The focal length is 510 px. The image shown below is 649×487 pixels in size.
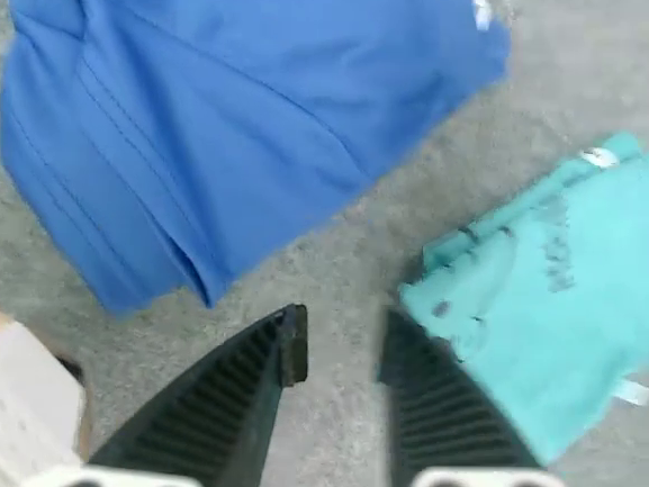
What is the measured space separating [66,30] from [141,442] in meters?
0.179

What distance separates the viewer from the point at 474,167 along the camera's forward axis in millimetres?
276

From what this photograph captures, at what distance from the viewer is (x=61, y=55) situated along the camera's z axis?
203 millimetres

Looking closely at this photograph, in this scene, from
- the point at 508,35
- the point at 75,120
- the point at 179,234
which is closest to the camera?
the point at 75,120

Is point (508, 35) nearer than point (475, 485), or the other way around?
point (475, 485)

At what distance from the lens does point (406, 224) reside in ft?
0.887

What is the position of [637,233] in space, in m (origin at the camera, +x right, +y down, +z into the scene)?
(0.182, -0.006, 0.290)

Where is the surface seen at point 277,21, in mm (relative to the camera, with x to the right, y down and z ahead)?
(-21, -98, 226)

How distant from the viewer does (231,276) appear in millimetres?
246

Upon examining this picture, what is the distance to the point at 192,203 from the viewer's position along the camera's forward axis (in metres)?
0.232

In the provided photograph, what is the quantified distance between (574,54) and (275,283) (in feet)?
0.689

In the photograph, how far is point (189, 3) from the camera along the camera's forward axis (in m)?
0.213

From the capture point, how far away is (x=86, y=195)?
0.218 metres

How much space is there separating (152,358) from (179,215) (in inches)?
2.72

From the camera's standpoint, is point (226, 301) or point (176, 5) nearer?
point (176, 5)

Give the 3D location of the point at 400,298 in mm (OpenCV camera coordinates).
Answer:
(39, 28, 260)

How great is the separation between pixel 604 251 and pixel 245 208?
208mm

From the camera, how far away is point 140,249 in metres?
0.230

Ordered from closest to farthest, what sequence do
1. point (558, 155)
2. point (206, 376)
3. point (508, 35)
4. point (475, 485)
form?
point (475, 485) < point (206, 376) < point (508, 35) < point (558, 155)

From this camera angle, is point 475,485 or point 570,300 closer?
point 475,485

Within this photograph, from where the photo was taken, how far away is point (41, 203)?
0.699 feet

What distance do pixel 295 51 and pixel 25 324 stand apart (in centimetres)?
16.7

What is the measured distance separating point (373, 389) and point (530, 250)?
117mm
